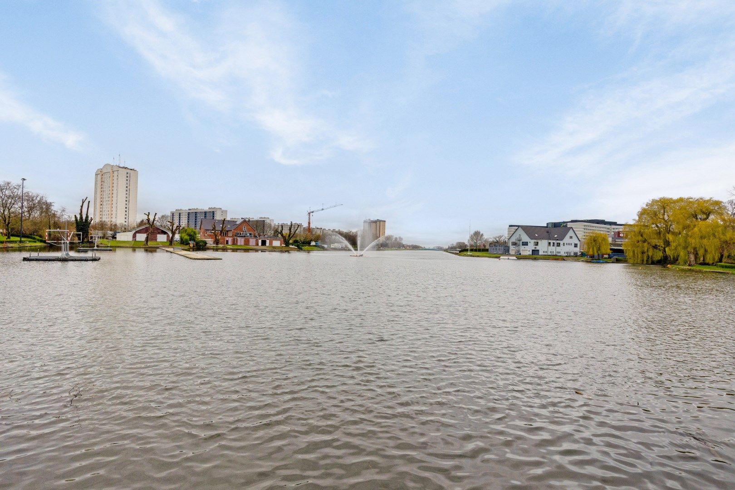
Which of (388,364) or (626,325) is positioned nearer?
(388,364)

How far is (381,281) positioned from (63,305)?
74.2 ft

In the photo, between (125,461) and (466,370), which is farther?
(466,370)

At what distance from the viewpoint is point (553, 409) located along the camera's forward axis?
8273 mm

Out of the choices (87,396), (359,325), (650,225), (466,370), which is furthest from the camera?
(650,225)

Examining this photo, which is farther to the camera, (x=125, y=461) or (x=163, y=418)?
(x=163, y=418)

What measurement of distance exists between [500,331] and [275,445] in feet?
36.4

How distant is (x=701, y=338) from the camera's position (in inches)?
592

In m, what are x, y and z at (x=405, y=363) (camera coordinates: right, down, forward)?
(1.08, 3.33, 10.90)

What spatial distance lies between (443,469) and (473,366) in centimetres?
522

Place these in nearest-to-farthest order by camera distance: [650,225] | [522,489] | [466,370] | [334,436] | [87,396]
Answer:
[522,489] → [334,436] → [87,396] → [466,370] → [650,225]

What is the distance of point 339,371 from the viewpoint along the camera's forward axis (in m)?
10.0

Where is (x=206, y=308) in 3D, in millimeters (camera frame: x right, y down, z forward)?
(-7545, 2982, 18094)

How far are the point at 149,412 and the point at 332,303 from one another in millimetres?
13460

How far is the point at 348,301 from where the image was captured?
2184cm

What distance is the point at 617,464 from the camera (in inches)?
247

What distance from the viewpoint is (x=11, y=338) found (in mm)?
12016

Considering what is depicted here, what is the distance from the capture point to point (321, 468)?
231 inches

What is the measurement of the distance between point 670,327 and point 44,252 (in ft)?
265

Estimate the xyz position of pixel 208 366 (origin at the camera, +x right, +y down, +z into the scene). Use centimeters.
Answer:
(-416, 319, 1014)

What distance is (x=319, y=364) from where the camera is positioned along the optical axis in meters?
10.5

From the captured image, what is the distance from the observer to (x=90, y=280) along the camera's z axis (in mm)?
27469

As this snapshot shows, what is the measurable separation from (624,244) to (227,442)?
90152 mm
